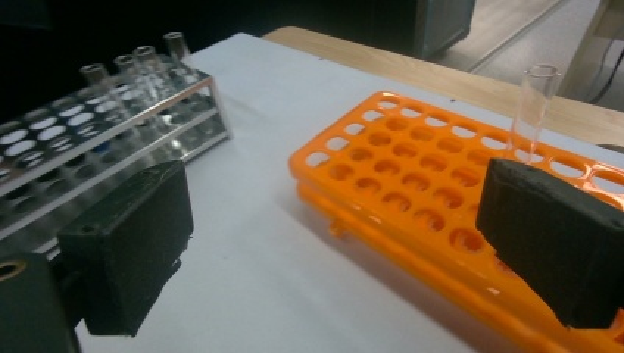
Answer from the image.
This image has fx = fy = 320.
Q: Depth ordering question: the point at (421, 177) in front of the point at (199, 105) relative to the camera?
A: yes
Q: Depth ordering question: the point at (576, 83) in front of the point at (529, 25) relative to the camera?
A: yes
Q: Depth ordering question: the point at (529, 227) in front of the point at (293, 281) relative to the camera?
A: yes
